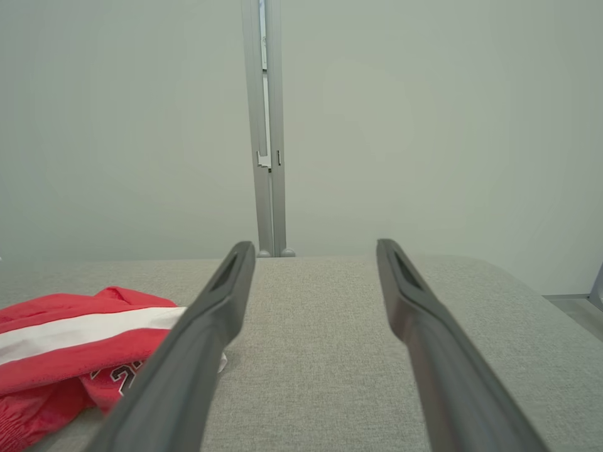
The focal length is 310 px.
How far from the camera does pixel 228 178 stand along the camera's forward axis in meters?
0.770

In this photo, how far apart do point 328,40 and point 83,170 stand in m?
0.656

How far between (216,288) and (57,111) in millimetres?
863

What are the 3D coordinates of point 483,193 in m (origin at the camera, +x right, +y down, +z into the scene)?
(0.473, -0.085, 0.793)

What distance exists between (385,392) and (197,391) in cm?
25.5

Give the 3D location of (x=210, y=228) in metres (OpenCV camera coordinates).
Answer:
(-0.234, 0.006, 0.813)

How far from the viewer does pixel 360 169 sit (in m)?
0.773

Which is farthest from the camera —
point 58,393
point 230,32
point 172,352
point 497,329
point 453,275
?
point 230,32

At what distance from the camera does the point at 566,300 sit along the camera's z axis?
2.994 ft

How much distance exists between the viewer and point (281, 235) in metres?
0.837

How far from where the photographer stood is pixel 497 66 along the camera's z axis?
0.689 meters

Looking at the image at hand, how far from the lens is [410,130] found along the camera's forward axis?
73.9 cm

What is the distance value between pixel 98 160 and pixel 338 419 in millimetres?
783

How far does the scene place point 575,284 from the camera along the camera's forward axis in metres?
0.893

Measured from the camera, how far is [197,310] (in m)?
0.081

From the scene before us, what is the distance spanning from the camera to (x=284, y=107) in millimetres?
721

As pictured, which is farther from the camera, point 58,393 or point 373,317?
point 373,317

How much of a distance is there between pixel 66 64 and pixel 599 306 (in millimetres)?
1543

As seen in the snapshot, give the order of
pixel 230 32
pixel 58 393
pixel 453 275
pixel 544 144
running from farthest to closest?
pixel 544 144 → pixel 230 32 → pixel 453 275 → pixel 58 393

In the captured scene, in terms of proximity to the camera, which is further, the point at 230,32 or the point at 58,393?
the point at 230,32

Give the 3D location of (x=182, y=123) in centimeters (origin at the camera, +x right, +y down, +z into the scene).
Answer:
(-27.5, -23.7, 72.1)

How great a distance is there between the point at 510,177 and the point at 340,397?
76.5cm

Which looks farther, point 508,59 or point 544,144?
point 544,144
